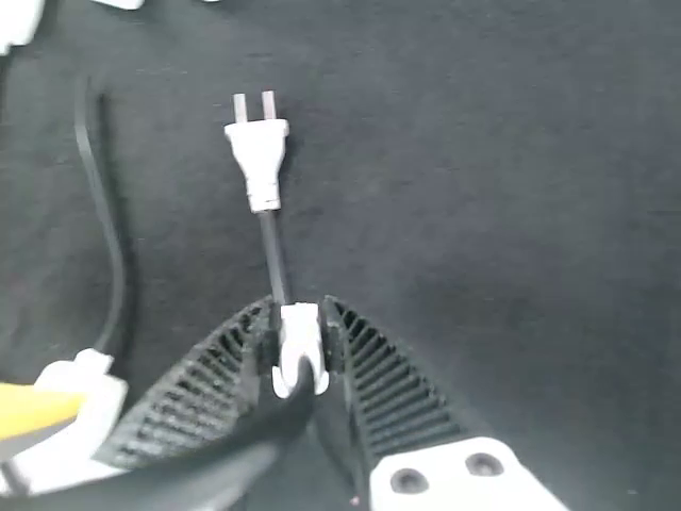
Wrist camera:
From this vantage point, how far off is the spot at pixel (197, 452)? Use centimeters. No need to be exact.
7 cm, roughly.
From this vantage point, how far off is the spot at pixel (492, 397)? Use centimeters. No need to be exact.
18 cm, roughly.
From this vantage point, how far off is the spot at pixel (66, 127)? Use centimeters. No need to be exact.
23 cm, roughly.
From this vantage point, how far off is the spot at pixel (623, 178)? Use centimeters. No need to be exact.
20 cm, roughly.
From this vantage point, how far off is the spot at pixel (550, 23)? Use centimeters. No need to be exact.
21 cm, roughly.
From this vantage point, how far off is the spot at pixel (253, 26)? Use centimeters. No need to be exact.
23 cm, roughly.
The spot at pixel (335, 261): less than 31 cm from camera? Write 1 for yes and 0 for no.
1
